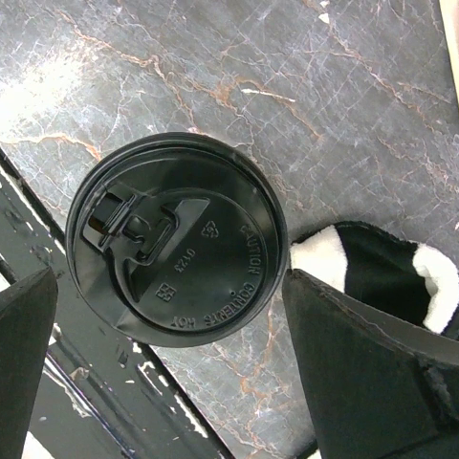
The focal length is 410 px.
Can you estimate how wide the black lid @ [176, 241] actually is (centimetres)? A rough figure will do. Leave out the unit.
8
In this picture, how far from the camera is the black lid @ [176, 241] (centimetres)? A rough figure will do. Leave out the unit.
16
